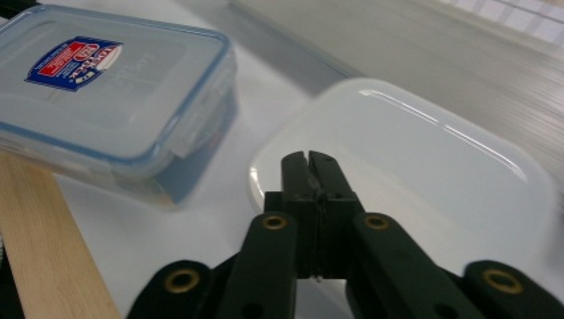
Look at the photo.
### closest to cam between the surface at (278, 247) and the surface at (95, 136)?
surface at (278, 247)

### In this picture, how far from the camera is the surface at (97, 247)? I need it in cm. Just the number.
19.4

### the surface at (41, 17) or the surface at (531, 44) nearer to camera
surface at (41, 17)

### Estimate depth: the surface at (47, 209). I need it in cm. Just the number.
21.4

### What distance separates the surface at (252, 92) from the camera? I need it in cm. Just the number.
27.1

